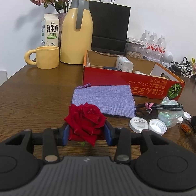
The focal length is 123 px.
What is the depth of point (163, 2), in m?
0.537
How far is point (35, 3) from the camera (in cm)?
40.6
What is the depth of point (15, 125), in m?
0.193
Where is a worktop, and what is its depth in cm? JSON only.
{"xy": [22, 98], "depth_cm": 27.0}
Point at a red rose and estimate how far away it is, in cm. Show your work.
Location: (86, 120)
Opposite edges: (80, 141), (90, 104)
Size in pixels = sqrt((90 - 80)^2 + (141 - 104)^2) = 38 px
Actual size: about 4.4 cm
Depth = focal length * actual size / size in pixels = 123 * 4.4 / 38 = 14.2 cm
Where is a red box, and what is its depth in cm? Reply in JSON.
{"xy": [121, 81], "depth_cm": 30.1}
